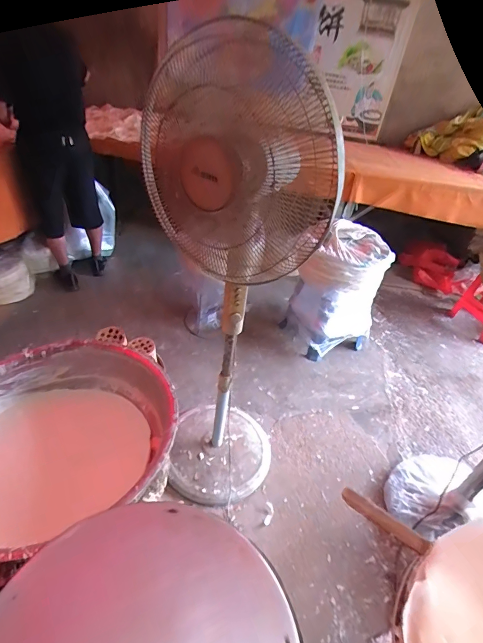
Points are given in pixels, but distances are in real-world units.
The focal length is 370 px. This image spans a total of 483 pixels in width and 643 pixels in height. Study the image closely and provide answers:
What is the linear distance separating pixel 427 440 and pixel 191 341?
1.270 m

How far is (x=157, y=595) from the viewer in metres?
0.471

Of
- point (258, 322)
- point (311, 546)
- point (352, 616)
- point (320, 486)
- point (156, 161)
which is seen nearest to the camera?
point (156, 161)

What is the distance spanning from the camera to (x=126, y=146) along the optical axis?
2.562m

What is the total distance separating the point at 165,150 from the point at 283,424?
1.266 metres

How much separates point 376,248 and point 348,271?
0.910ft

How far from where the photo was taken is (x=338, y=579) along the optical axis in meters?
1.243

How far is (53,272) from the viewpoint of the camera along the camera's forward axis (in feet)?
8.166

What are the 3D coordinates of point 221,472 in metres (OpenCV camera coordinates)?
(-0.077, 0.583, 1.436)

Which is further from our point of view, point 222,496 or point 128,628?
point 222,496

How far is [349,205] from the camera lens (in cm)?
244.0

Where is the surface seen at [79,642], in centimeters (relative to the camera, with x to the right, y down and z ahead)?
(-18.8, 37.3, 43.1)

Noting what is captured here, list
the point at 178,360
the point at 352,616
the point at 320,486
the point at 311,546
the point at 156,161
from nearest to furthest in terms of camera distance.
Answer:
the point at 156,161 < the point at 352,616 < the point at 311,546 < the point at 320,486 < the point at 178,360

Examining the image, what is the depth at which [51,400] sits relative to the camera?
3.254 feet

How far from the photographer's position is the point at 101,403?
103.0 cm

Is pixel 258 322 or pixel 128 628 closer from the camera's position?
pixel 128 628

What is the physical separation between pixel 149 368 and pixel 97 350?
160mm

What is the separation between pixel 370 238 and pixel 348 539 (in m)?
1.415

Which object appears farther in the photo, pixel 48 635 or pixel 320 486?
pixel 320 486

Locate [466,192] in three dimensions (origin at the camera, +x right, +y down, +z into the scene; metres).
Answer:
(1.471, -0.847, 2.433)

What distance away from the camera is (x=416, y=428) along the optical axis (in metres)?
1.834

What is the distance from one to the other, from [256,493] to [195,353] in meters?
0.811

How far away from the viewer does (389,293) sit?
276.6cm
